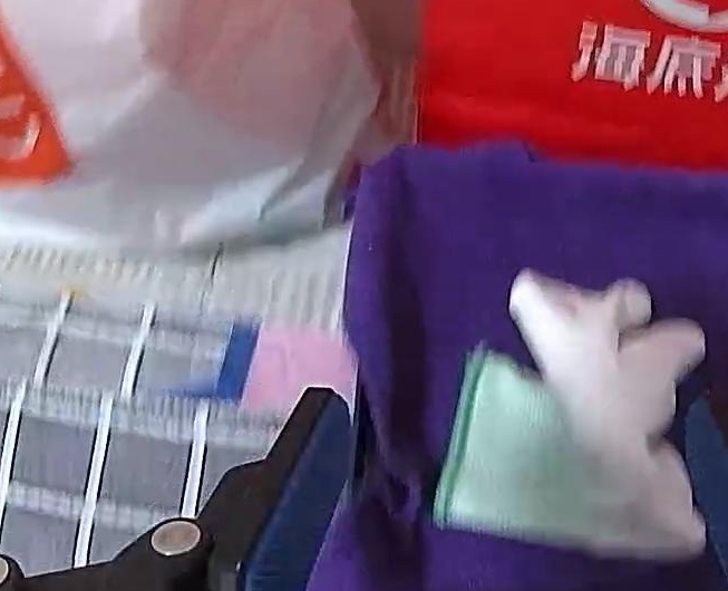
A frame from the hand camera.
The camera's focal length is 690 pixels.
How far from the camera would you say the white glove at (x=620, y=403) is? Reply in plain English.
The estimated depth of the white glove at (x=620, y=403) from the camera is 8.5in.
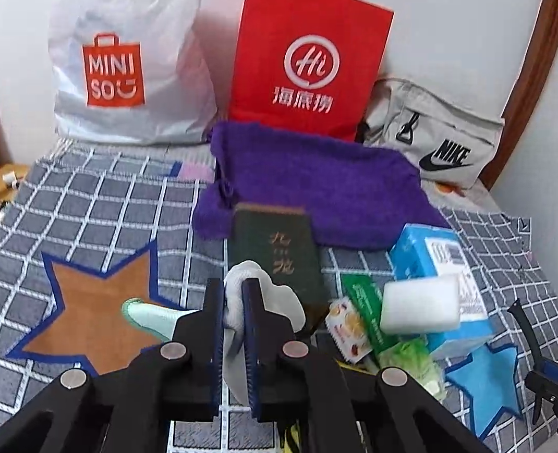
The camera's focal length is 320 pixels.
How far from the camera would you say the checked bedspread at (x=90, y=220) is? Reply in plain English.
The estimated depth of the checked bedspread at (x=90, y=220) from the camera is 12.9in.
